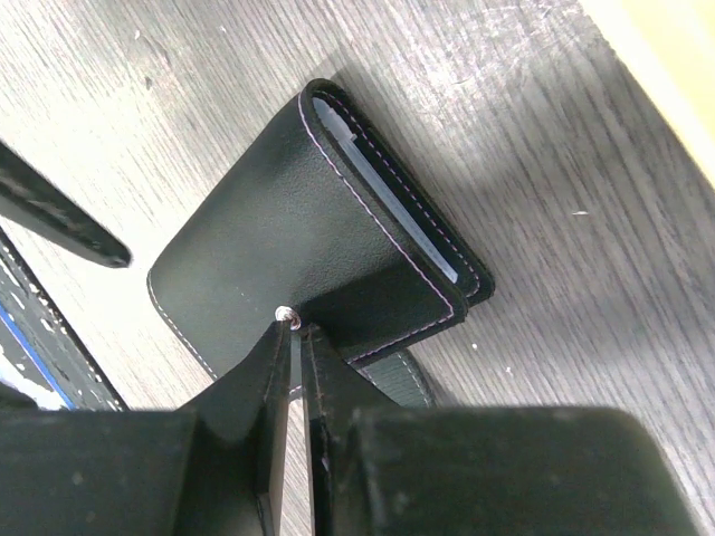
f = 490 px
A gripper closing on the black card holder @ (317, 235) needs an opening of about 6.9 centimeters.
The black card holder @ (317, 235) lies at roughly 13.1 centimeters from the camera.
